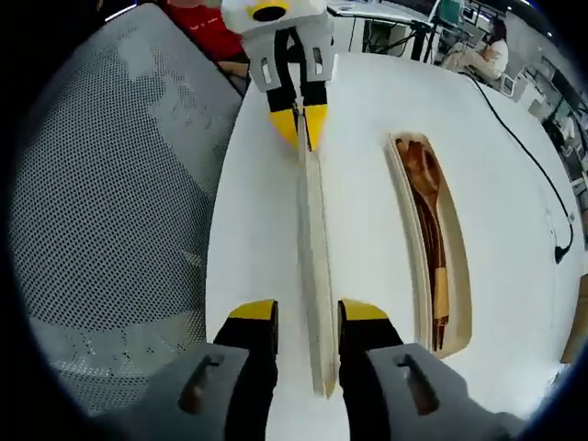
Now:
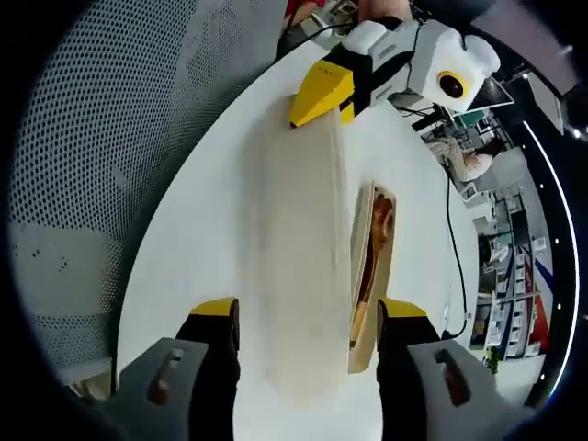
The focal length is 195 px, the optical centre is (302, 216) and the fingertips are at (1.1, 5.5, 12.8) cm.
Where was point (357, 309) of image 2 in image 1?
[435, 280]
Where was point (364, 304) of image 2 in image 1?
[443, 271]
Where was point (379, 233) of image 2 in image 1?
[424, 181]
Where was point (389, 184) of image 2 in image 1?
[408, 127]
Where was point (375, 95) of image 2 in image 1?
[316, 65]
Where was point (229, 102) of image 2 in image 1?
[226, 149]
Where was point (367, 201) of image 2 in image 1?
[394, 159]
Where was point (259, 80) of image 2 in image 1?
[237, 124]
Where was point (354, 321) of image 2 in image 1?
[434, 295]
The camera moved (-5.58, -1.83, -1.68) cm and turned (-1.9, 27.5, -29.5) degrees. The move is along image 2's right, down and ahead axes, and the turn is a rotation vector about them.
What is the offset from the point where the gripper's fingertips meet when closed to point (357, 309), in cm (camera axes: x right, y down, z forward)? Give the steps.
Same point in image 1: (435, 280)
Lens distortion: too large to triangulate
Estimated depth ≈ 18.8 cm
Right of the camera ≈ 6.0 cm
Down from the camera ≈ 10.1 cm
Offset = (right, down, depth) - fingertips = (6.0, 10.1, 18.8) - (1.1, 5.5, 12.8) = (4.9, 4.6, 6.0) cm
Between the fingers? no
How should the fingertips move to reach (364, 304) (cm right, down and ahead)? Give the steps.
Same point in image 1: (443, 271)
Lens distortion: too large to triangulate
Estimated depth ≈ 19.1 cm
Right of the camera ≈ 6.8 cm
Down from the camera ≈ 9.8 cm
Offset = (right, down, depth) - fingertips = (6.8, 9.8, 19.1) - (1.1, 5.5, 12.8) = (5.7, 4.3, 6.3) cm
Between the fingers? no
